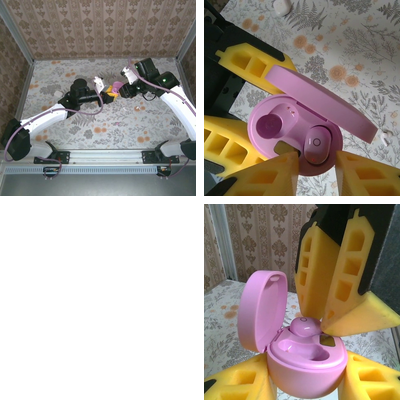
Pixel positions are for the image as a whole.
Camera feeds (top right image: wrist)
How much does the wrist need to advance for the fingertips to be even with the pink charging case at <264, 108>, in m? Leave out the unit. 0.01
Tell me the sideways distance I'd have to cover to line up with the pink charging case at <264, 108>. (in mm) 30 to the left
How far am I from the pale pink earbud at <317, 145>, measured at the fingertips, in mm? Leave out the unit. 12
